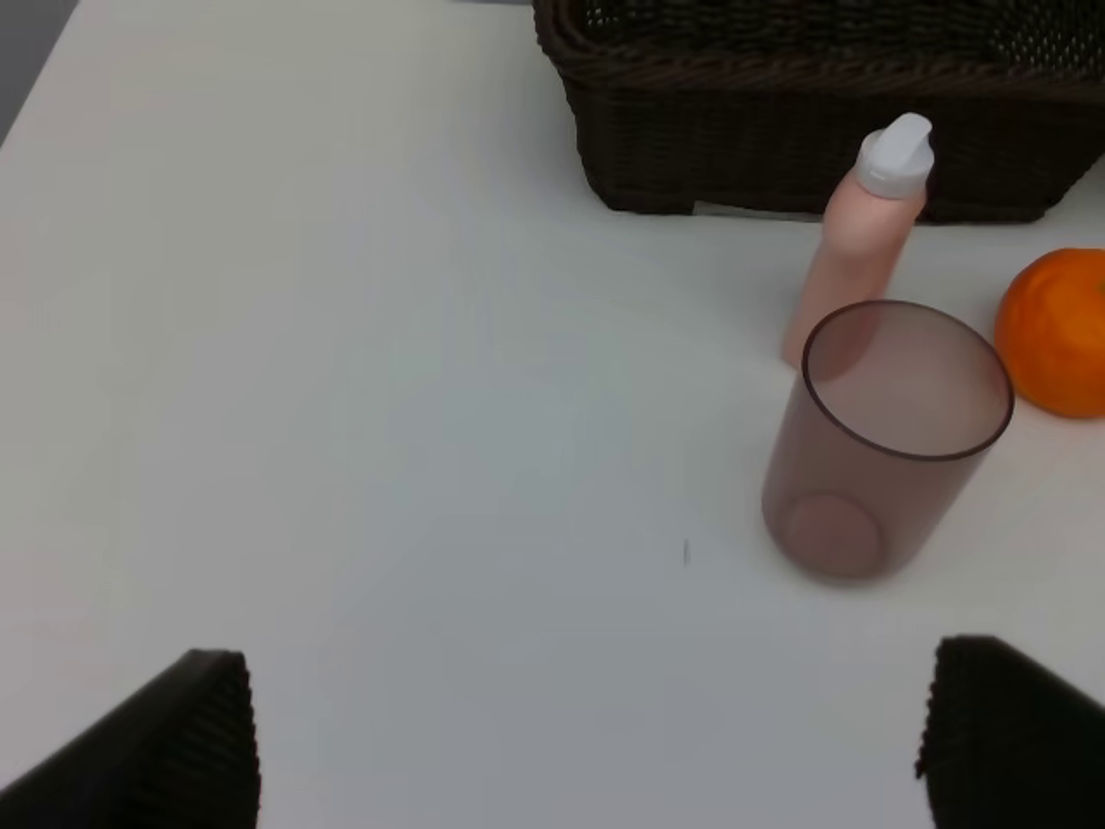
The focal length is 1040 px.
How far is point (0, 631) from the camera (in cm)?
38.2
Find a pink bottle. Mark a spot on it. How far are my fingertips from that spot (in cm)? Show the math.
Where the fingertips would meet: at (590, 677), depth: about 12.4 cm
Pink bottle: at (864, 232), depth: about 40.7 cm
Forward = object depth - fingertip depth = 40.7 - 12.4 = 28.3 cm
Right of the fingertips: about 11.4 cm
Down from the fingertips: about -10.3 cm
Straight-line distance = sqrt(forward^2 + right^2 + down^2) = sqrt(28.3^2 + 11.4^2 + (-10.3)^2) = 32.2 cm
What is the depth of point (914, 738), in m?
0.38
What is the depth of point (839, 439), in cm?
33.7
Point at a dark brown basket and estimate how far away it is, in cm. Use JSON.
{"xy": [777, 164], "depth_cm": 49.2}
